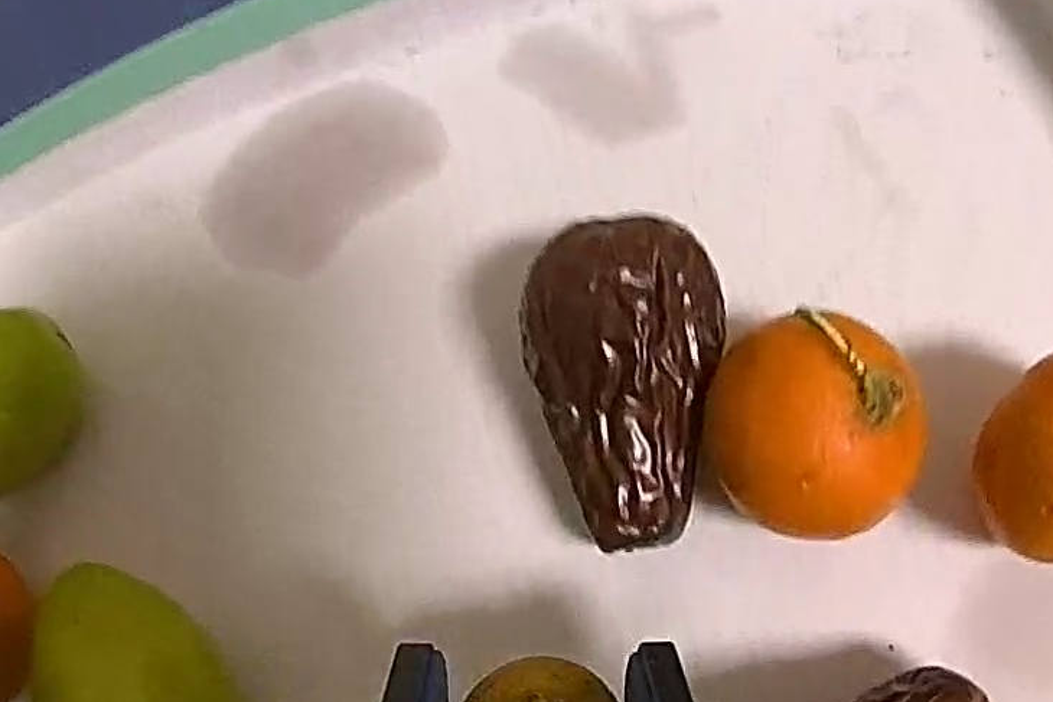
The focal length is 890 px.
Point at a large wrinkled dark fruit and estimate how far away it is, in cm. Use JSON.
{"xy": [620, 301], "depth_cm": 13.4}
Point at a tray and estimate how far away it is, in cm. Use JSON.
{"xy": [854, 54], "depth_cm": 17.1}
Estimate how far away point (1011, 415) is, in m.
0.119
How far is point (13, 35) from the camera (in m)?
0.245
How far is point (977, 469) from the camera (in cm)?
12.8
